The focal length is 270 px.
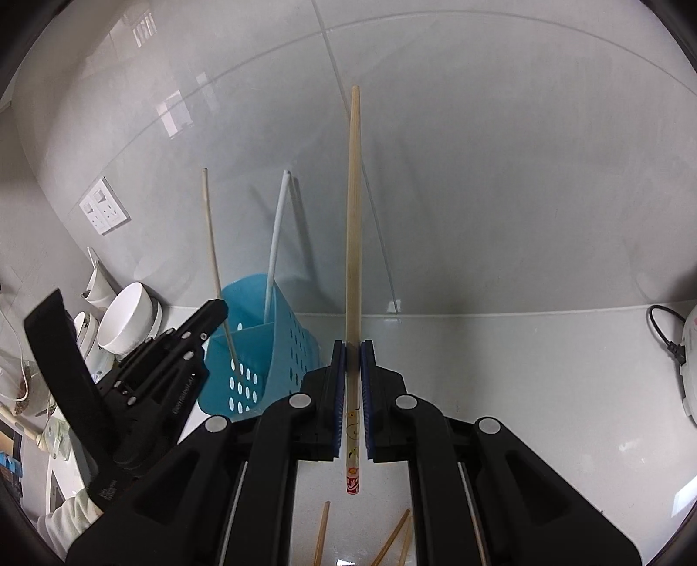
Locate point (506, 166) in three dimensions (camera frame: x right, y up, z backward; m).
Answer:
(0.126, 0.096, -0.180)

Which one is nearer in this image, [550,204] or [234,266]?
[550,204]

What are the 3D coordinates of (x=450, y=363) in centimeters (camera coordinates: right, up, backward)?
(11.7, -9.8, -30.3)

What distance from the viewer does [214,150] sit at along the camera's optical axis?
216 mm

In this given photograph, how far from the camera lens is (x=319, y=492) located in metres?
0.233

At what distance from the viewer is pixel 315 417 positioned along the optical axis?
0.076 metres

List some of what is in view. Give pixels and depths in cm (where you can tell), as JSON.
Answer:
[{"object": "printed bamboo chopstick", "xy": [353, 217], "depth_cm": 12.7}, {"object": "rice cooker", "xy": [690, 361]}, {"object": "holder", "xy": [261, 348], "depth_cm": 27.7}]

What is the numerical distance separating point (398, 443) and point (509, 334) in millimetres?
302

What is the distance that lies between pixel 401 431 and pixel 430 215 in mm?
206

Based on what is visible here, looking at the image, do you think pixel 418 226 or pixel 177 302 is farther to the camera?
pixel 177 302

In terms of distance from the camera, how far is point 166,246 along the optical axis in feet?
1.152

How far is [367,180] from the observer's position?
0.731ft

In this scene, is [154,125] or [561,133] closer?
[561,133]

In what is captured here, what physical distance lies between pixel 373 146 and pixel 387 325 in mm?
238

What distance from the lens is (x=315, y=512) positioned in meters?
0.216

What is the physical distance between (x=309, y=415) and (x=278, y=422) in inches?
0.43

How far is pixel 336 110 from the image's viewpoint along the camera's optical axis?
0.177m

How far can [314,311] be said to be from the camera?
40.2 cm
